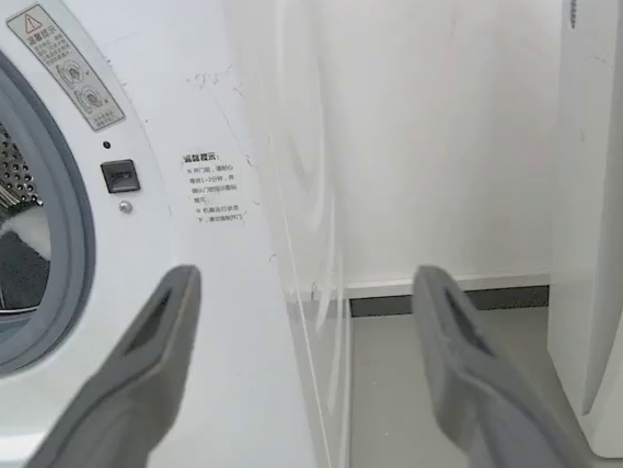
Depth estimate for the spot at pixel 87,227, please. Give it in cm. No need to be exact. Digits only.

39

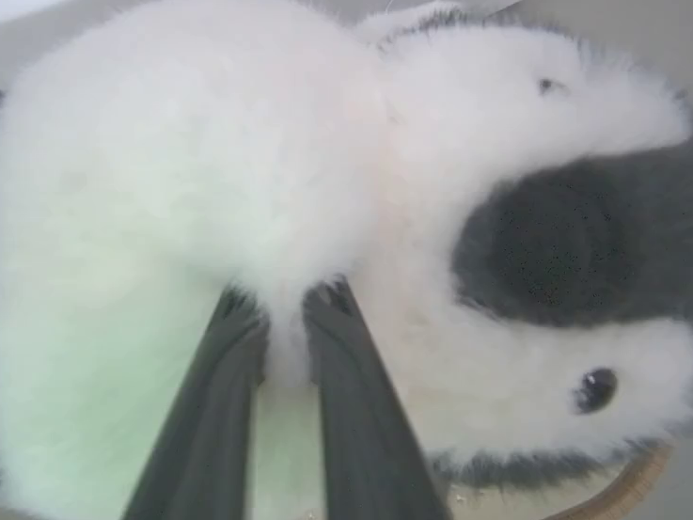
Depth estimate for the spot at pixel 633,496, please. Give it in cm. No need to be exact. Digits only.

23

